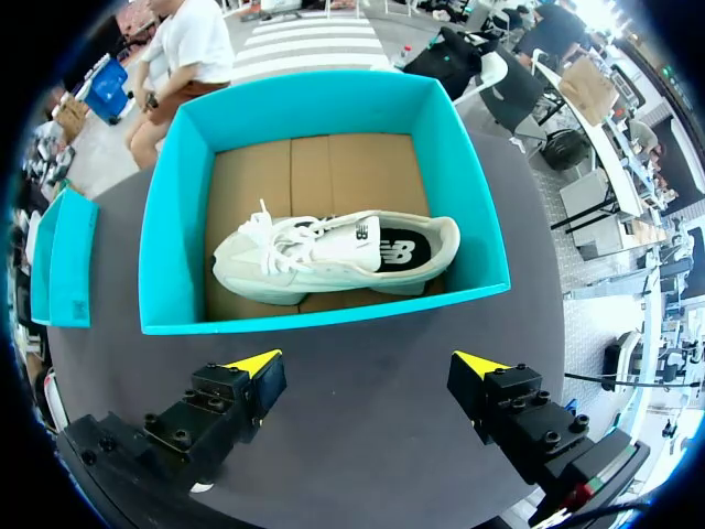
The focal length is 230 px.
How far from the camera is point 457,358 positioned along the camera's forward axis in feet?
0.33

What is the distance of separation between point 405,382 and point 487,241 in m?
0.22

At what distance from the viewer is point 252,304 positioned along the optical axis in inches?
11.29

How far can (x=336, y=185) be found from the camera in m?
0.33

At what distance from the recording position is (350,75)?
222 millimetres

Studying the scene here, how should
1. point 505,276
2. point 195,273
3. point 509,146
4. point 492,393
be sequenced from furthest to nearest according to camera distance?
point 509,146
point 195,273
point 505,276
point 492,393

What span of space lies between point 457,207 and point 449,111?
0.13 m

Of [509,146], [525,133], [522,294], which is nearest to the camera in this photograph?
[522,294]

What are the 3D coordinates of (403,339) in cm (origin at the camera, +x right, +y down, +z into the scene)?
(5.0, 9.7, 31.5)

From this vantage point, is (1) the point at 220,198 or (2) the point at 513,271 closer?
(1) the point at 220,198

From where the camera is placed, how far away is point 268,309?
0.29 metres

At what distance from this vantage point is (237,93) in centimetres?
20.2

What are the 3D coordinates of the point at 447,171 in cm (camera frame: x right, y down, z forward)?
(10.7, -13.3, 27.7)

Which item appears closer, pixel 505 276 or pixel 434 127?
pixel 505 276

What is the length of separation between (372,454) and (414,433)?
74 mm

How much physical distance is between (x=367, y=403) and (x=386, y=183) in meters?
0.33

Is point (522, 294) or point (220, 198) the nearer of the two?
point (220, 198)

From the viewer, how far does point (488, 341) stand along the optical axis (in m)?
0.33

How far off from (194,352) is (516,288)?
549mm

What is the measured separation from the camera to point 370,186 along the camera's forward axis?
13.27 inches

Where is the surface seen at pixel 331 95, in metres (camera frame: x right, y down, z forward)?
(-0.052, -0.246, 0.254)

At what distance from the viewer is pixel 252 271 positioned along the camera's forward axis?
0.23 m

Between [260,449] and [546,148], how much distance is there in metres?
2.54
